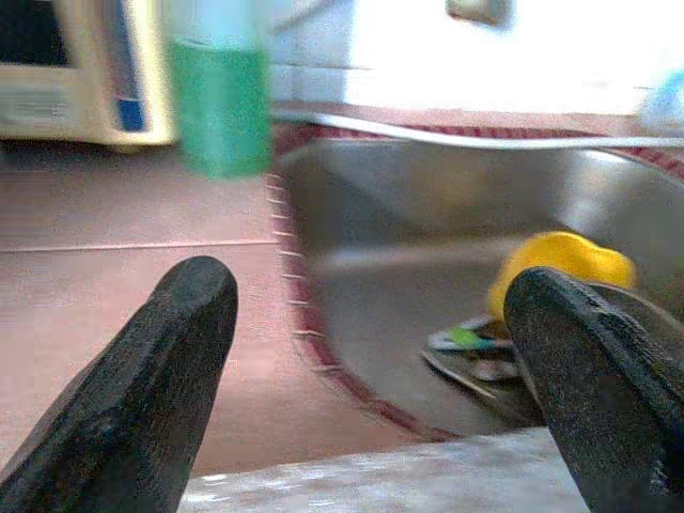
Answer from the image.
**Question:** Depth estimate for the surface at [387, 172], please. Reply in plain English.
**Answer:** That's 426 mm.

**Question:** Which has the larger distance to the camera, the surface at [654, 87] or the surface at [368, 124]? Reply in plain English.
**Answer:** The surface at [654, 87] is further away.

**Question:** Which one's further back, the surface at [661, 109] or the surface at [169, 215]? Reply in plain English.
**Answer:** The surface at [661, 109] is the more distant one.

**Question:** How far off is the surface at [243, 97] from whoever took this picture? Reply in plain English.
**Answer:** Roughly 266 mm from the viewpoint.

